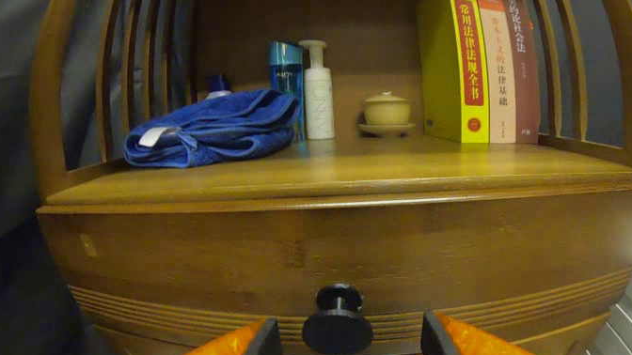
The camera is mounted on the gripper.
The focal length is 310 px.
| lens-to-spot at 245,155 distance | 11.3 in |
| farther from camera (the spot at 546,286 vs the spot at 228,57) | the spot at 228,57 |
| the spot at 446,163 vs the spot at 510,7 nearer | the spot at 446,163 |
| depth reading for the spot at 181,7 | 17.5 in |
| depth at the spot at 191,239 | 7.2 in |
